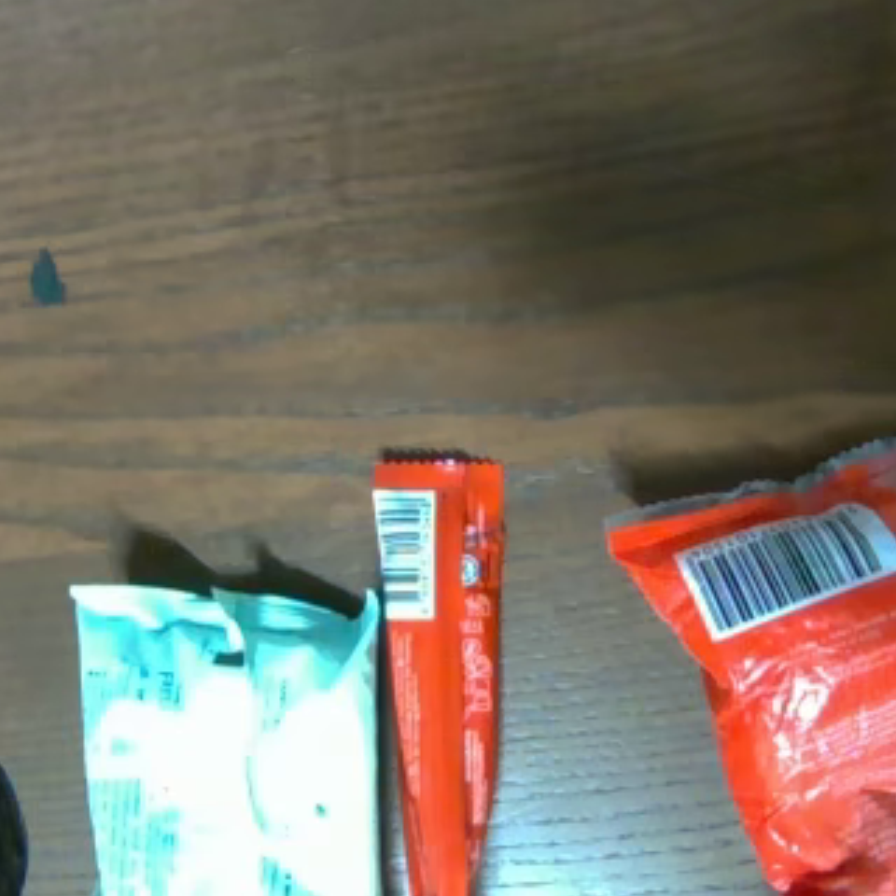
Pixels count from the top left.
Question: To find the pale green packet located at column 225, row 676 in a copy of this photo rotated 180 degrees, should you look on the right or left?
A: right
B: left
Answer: A

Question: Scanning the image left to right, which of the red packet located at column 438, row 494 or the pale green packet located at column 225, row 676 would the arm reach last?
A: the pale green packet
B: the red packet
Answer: B

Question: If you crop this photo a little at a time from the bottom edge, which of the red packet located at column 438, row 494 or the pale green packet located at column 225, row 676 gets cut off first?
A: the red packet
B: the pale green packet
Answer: B

